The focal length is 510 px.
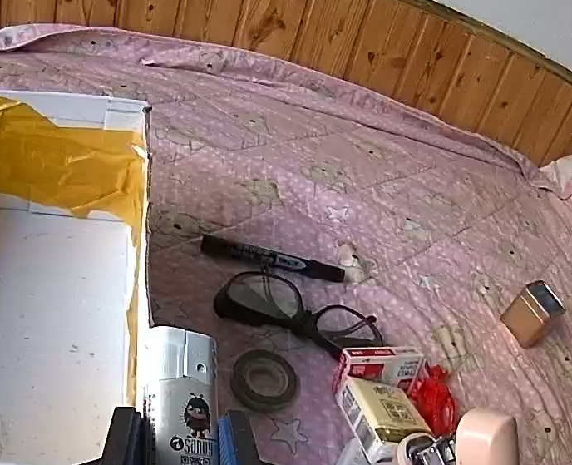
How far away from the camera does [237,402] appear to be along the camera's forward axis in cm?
33.4

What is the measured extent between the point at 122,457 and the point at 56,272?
1.037 ft

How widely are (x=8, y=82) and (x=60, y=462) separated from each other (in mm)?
510

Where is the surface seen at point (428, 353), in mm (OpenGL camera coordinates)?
(131, -104, -439)

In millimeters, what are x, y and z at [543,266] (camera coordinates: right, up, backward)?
(366, -37, -655)

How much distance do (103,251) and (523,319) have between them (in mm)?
425

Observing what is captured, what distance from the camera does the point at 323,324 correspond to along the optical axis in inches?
15.94

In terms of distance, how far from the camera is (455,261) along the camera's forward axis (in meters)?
0.578

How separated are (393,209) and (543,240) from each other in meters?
0.290

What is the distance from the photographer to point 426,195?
68.2 cm

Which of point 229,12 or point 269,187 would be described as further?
point 229,12

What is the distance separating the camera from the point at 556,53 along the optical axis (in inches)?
31.86

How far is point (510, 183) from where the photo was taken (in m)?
0.856

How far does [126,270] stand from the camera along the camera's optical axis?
39.6 cm

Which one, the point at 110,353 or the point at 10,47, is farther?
the point at 10,47

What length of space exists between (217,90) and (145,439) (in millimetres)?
669

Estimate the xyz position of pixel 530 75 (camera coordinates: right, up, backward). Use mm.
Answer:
(452, 288, -825)

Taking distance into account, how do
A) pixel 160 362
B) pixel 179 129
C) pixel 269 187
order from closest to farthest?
pixel 160 362 → pixel 269 187 → pixel 179 129

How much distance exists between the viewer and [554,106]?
0.867 metres

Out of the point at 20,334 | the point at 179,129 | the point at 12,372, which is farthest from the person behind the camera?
the point at 179,129

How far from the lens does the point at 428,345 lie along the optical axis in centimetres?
44.8

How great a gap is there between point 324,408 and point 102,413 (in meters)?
0.158

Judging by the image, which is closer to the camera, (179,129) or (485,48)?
(179,129)
